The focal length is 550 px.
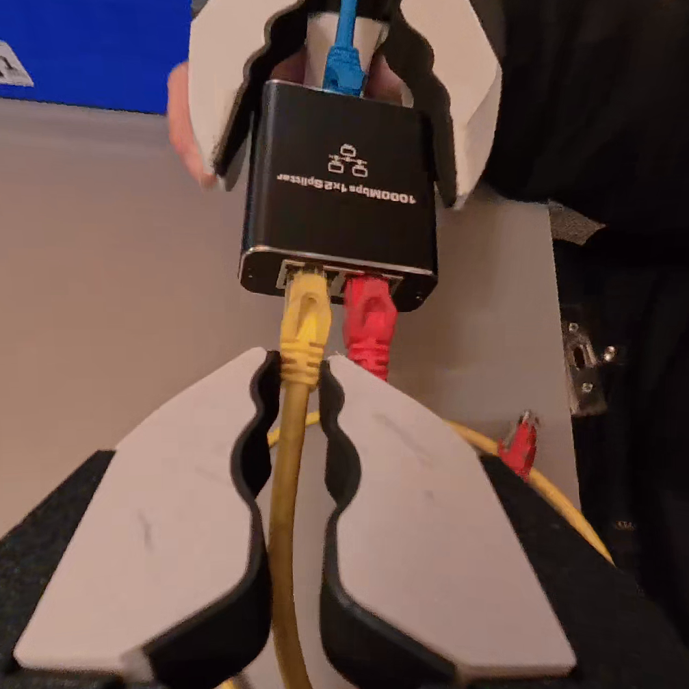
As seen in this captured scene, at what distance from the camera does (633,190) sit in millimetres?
322

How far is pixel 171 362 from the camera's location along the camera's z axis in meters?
0.283

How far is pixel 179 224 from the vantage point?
313 mm

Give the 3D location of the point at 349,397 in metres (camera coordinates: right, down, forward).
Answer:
(0.000, 0.011, 0.108)

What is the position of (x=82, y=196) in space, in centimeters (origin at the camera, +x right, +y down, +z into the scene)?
(-15.1, -8.2, 31.5)

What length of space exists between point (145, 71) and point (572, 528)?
313mm

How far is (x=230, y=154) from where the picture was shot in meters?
0.162

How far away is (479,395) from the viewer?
28.9 cm

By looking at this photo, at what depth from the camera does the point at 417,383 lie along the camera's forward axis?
11.39 inches

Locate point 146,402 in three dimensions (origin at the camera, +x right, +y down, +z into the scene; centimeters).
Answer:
(-10.3, 3.1, 27.4)

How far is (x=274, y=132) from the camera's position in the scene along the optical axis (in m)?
0.157

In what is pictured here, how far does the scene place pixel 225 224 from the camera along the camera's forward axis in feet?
1.034

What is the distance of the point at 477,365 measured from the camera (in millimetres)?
296
